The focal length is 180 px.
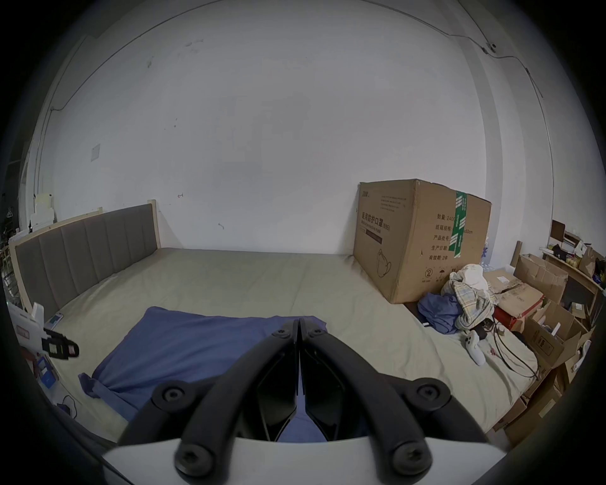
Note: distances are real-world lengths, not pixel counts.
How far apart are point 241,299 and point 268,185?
74.6 cm

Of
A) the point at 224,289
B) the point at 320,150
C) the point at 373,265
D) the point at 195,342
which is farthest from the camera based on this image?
the point at 320,150

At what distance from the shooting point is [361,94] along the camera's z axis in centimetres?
92.6

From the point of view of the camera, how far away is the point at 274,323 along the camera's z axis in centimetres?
50.7

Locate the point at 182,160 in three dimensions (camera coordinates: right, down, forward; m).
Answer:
(-0.868, -0.592, 1.015)

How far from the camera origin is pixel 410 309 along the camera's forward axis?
0.609 meters

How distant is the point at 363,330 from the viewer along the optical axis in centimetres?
51.4

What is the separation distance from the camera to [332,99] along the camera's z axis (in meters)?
0.941

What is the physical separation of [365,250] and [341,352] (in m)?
1.003

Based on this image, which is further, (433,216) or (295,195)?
(295,195)

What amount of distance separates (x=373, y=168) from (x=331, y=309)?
956 millimetres

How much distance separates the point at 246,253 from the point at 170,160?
0.933 meters

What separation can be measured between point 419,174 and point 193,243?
1777 mm

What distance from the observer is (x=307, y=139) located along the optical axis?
1.028m

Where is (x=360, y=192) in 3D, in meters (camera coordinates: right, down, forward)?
(0.377, -0.333, 1.111)

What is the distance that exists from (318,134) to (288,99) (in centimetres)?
32.8

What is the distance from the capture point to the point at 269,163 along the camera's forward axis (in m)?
1.065

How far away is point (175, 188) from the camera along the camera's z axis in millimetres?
1067

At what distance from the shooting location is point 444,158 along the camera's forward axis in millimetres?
1051

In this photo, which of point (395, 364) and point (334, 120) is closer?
point (395, 364)

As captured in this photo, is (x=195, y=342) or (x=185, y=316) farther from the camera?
(x=185, y=316)

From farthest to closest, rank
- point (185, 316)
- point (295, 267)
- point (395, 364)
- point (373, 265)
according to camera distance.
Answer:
1. point (295, 267)
2. point (373, 265)
3. point (185, 316)
4. point (395, 364)

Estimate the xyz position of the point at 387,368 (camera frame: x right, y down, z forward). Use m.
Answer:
(0.220, 0.329, 0.362)
